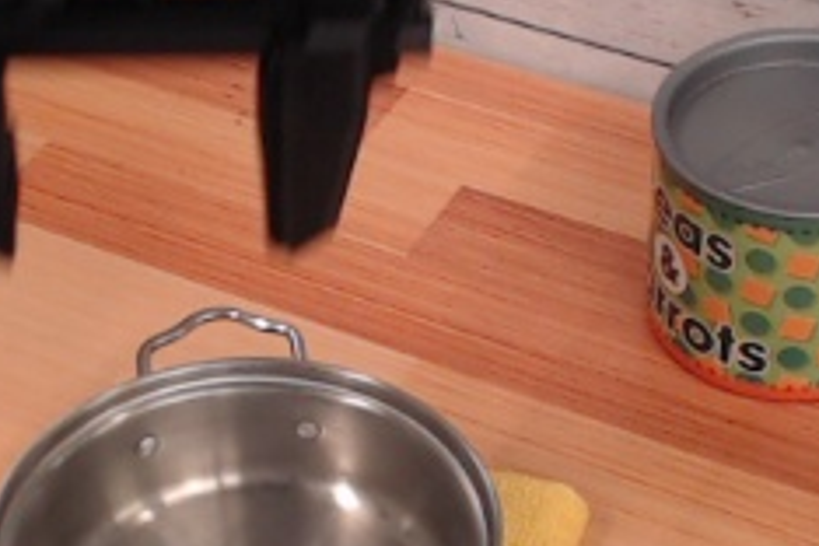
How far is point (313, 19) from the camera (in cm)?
34.7
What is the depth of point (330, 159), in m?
0.365
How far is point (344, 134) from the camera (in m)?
0.361
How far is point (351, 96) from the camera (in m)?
0.355
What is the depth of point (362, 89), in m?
0.355
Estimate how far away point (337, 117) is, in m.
0.358
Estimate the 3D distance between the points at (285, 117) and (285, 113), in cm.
0.1
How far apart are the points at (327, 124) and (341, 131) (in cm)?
0.3
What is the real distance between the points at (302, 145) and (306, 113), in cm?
0.7
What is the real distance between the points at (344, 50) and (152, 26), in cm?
3.2
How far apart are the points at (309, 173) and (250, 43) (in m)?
0.025
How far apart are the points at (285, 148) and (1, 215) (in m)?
0.054
